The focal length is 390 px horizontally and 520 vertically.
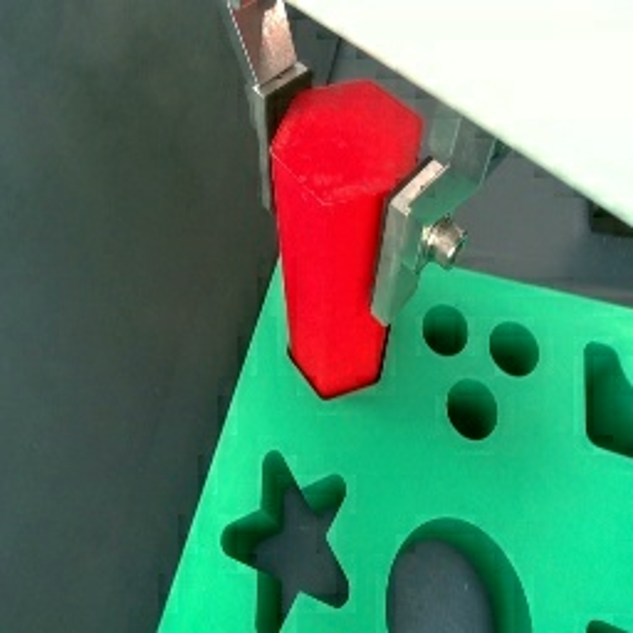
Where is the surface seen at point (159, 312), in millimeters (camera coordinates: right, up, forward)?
(-83, 3, 215)

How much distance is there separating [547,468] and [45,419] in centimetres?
21.9

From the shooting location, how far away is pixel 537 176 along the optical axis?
28.1cm

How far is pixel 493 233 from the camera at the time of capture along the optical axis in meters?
0.267

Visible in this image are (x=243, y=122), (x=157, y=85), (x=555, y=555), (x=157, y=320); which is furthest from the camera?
(x=243, y=122)

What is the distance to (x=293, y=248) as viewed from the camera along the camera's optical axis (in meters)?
0.143

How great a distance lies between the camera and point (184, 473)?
211mm

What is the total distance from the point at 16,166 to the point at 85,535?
13.4 centimetres

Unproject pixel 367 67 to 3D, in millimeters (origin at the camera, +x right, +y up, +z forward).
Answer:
(53, 173, 354)

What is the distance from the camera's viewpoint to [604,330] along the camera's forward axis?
7.03 inches

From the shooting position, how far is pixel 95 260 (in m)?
0.198

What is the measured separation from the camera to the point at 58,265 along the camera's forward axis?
18.6 cm

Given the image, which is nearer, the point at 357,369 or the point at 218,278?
the point at 357,369

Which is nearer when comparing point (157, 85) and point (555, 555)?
point (555, 555)

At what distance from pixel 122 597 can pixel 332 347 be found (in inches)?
5.38

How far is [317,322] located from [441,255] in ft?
0.187

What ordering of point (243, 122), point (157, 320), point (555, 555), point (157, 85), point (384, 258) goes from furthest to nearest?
point (243, 122) > point (157, 85) > point (157, 320) > point (555, 555) > point (384, 258)

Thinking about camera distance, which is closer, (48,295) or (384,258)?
(384,258)

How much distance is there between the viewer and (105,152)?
0.209m

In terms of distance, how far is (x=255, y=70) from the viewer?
12.9cm

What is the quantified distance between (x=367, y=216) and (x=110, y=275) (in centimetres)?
14.7

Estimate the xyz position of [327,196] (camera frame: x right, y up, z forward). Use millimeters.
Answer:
(6, 27, 115)

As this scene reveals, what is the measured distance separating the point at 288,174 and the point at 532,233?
21.2 cm
